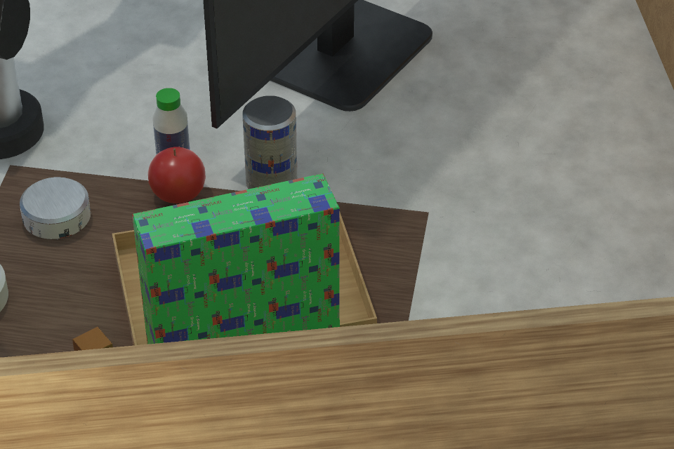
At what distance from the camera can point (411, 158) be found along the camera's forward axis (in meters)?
2.194

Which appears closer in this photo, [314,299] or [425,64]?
[314,299]

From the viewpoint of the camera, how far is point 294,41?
2202 mm

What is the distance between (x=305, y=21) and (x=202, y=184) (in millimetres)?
266

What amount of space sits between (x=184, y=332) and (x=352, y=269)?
1.139 feet

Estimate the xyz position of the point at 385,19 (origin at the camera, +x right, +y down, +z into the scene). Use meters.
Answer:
(0.069, -0.292, 2.397)

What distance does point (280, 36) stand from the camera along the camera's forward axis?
216.4 cm

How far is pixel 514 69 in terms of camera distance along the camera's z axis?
2.329m

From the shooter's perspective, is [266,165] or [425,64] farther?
[425,64]

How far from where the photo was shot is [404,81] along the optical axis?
2.311 meters

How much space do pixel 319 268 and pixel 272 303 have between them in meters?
0.063

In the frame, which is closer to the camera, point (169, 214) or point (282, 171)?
point (169, 214)

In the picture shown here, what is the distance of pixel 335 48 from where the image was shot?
7.661ft

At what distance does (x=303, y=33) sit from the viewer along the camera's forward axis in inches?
87.18

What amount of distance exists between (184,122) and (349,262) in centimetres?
28.3

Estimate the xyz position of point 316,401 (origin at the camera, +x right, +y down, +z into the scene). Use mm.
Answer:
(-16, 146, 1387)

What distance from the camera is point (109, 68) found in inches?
91.83
